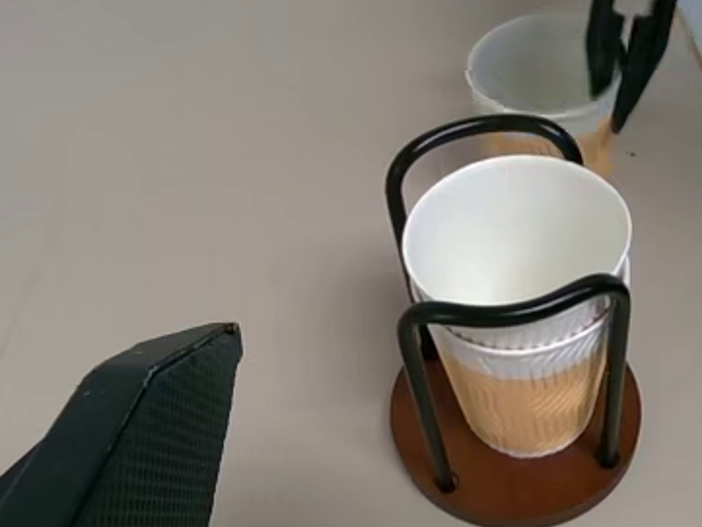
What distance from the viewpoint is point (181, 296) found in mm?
399

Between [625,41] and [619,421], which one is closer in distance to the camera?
[619,421]

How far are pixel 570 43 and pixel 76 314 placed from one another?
11.01 inches

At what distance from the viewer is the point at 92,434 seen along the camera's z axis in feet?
0.230

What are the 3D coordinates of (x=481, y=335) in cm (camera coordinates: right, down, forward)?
(3.9, 2.1, 22.6)

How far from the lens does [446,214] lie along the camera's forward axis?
0.872 feet

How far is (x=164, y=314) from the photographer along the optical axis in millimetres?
395

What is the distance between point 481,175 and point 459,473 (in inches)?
4.59

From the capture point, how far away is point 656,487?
0.918 feet

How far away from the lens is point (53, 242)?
17.69 inches

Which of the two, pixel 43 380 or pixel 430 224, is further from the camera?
pixel 43 380

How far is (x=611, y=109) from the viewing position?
1.105 ft

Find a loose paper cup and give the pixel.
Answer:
(524, 70)

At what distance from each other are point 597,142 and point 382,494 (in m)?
0.182

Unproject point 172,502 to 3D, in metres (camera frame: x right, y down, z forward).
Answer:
(-0.018, 0.025, 0.079)

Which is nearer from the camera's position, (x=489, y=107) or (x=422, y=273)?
(x=422, y=273)

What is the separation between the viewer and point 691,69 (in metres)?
0.430

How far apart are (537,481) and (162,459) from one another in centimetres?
23.5
